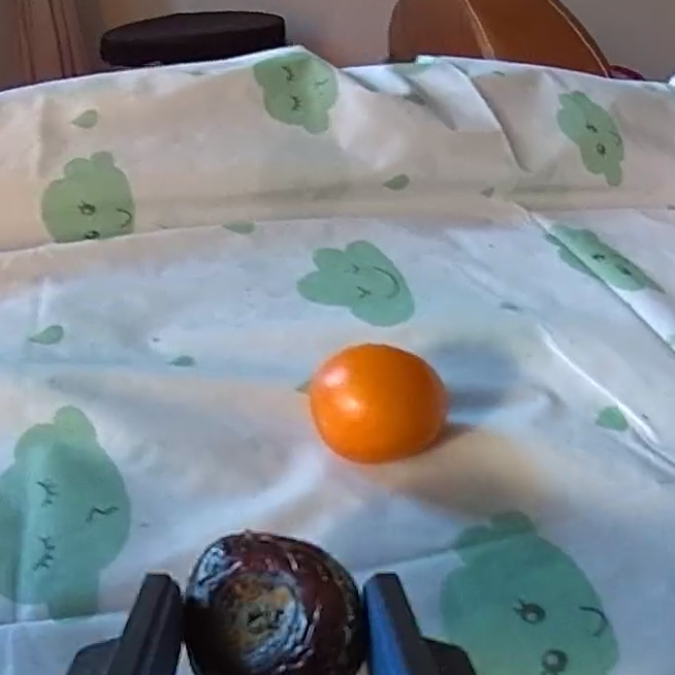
Prompt: From the camera's view, does putting your hand on the right side of the orange near <377, 399> and pushing move the orange near <377, 399> toward the brown round fruit near <274, 613>?
Response: Yes

Prompt: Which side of the orange near <377, 399> is the inner side, facing the brown round fruit near <274, 613>, in the image, left or right?
Response: Left

Prompt: If the brown round fruit near <274, 613> were perfectly sharp in this shot, would any blur on the orange near <377, 399> come from it being in front of the focus or behind the focus?
Response: Behind the focus

